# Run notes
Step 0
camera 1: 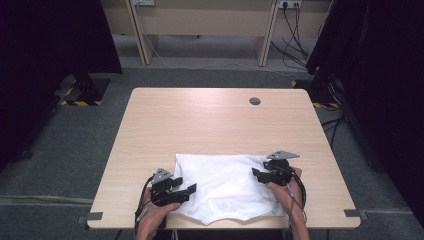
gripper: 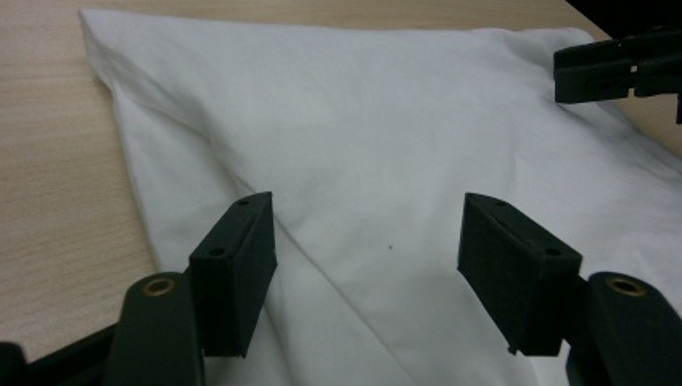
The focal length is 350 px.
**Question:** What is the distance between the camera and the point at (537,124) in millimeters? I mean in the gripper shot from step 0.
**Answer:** 220

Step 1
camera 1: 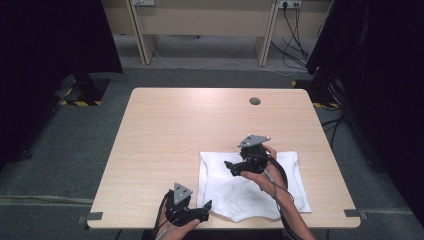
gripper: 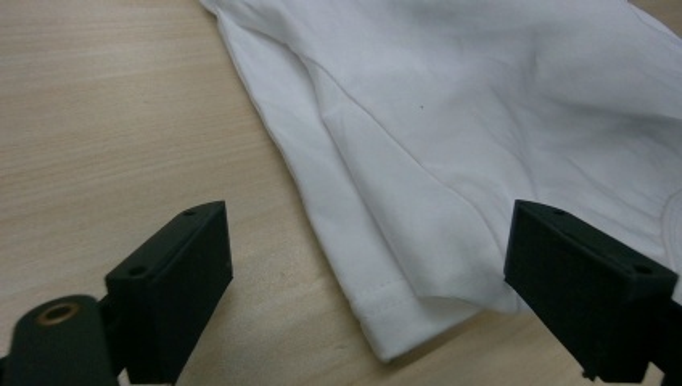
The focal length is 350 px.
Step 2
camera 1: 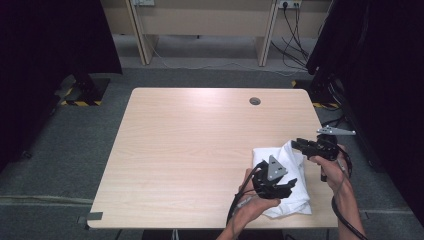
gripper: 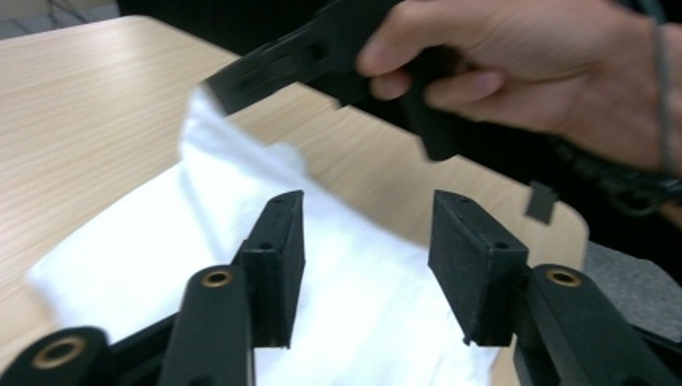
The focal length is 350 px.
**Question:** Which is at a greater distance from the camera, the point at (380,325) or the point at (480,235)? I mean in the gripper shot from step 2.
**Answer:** point at (380,325)

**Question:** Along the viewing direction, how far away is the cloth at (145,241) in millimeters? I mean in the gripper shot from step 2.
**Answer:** 213

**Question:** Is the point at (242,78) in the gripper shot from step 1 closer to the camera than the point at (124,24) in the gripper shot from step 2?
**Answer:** Yes.

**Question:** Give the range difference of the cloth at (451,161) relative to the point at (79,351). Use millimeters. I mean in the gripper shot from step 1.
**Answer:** 100

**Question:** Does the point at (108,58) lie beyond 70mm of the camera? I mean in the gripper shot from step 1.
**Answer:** Yes.

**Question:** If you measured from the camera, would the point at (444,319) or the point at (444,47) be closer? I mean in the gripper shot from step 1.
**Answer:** point at (444,319)

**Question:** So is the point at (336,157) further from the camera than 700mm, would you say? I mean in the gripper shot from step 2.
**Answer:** No.

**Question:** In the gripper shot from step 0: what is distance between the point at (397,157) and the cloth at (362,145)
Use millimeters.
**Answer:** 17

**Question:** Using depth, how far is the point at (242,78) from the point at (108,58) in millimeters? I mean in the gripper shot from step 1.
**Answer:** 57

